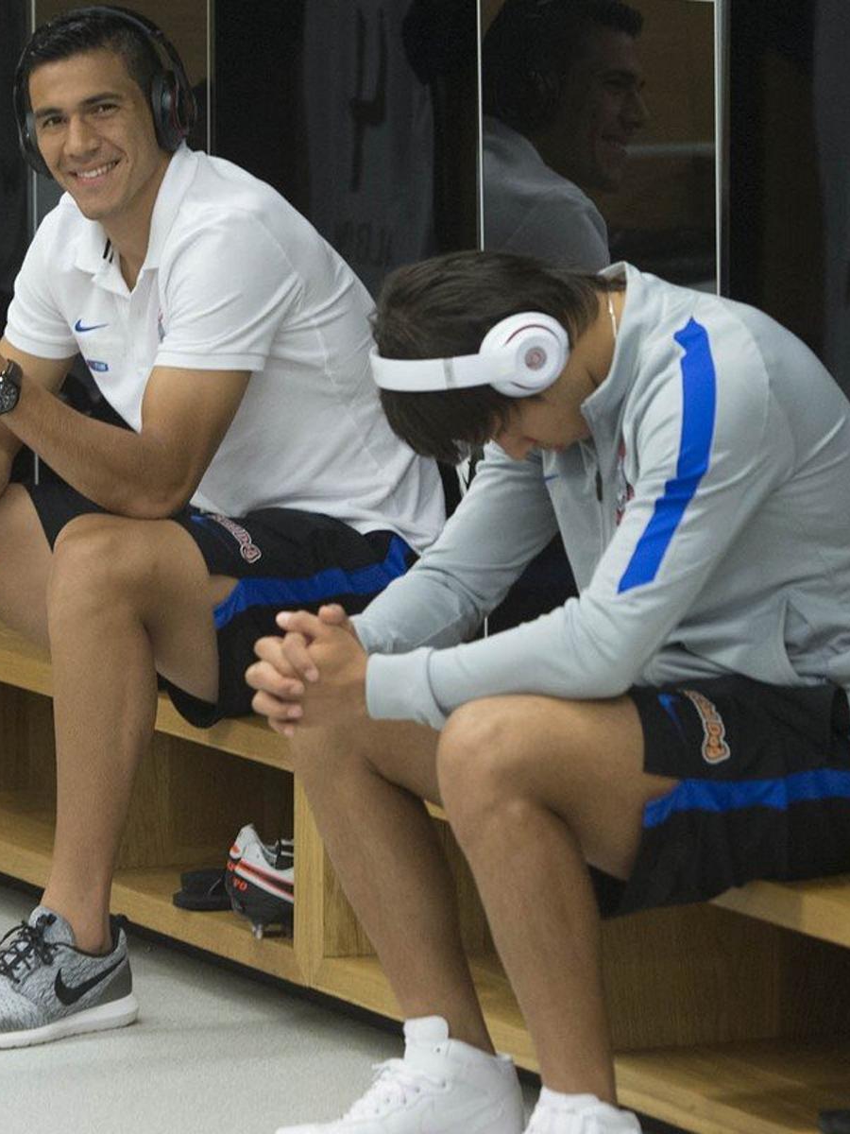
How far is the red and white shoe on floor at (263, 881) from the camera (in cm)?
592.6
